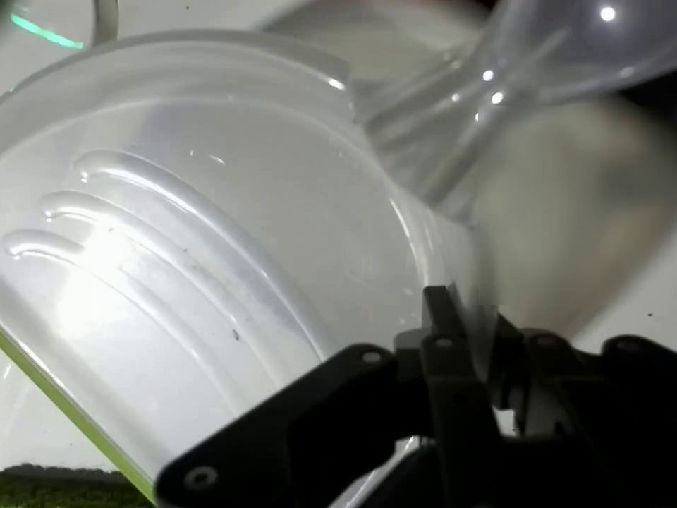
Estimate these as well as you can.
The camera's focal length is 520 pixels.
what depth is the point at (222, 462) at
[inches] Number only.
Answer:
3.5
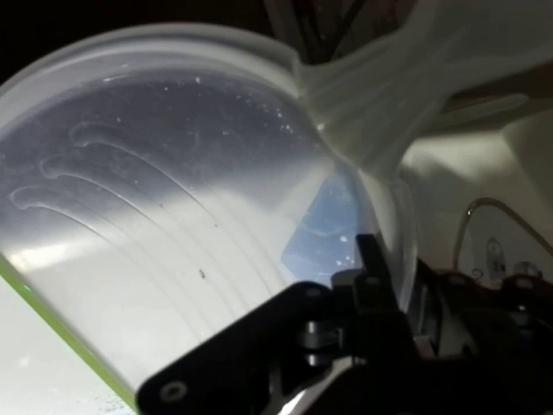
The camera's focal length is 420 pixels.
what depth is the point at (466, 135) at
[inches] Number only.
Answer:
11.6
